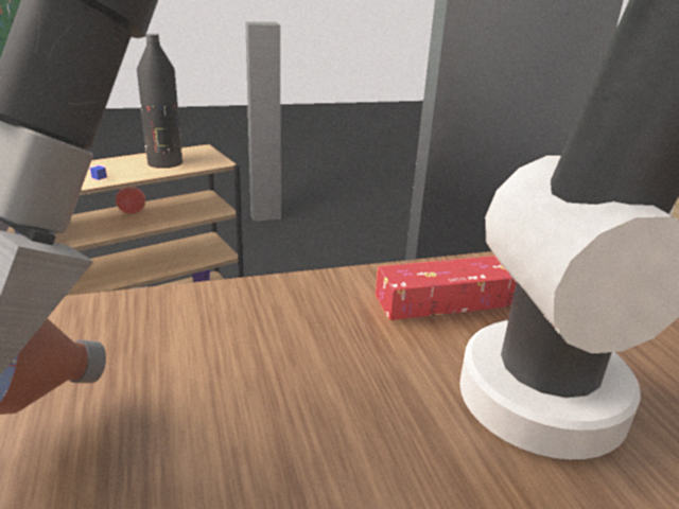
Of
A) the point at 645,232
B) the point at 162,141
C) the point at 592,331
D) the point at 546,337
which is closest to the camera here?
the point at 645,232

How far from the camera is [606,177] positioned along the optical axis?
339 mm

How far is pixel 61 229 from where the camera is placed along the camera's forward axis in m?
0.33

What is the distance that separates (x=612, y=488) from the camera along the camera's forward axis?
382 mm

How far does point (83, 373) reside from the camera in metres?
0.40

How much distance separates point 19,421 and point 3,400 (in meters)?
0.08

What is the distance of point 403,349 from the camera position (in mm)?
502

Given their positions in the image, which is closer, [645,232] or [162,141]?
[645,232]

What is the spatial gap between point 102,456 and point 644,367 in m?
0.43

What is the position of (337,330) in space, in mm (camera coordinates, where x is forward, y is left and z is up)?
(522, 1, -68)

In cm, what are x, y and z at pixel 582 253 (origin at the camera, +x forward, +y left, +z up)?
(32.8, -13.7, 0.0)

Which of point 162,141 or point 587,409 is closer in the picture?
point 587,409

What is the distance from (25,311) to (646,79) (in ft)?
1.18

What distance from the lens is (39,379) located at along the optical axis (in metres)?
0.35

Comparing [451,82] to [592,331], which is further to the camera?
[451,82]

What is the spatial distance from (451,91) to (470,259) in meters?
1.04

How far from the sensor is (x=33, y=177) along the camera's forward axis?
0.31 m

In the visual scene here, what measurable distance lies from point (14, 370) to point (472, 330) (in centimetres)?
36.5

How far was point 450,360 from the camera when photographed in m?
0.49

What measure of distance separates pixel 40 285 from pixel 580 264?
297 mm

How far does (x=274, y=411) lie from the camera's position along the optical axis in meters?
0.43

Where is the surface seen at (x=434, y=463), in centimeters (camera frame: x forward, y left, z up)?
(39.3, -6.4, -14.1)

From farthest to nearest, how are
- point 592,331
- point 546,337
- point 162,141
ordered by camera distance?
point 162,141
point 546,337
point 592,331
